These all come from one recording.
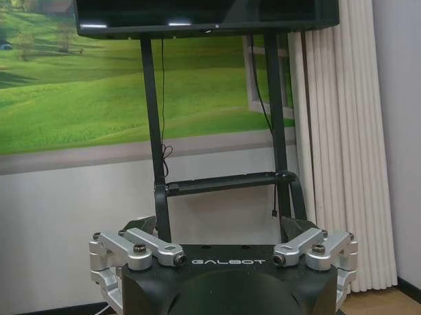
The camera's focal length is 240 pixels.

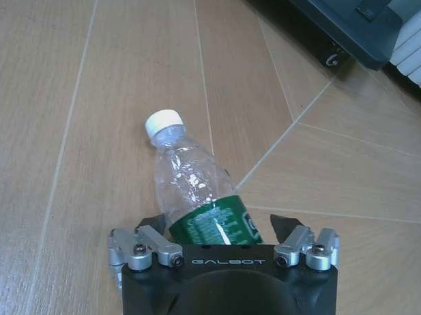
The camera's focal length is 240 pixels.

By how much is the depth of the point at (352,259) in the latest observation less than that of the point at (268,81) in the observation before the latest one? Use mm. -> 616
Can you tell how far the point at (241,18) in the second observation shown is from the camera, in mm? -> 422
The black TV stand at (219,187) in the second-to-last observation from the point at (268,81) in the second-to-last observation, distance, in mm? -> 449
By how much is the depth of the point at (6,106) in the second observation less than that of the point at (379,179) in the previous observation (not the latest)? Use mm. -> 732
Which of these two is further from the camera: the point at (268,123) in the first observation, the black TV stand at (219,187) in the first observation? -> point at (268,123) in the first observation
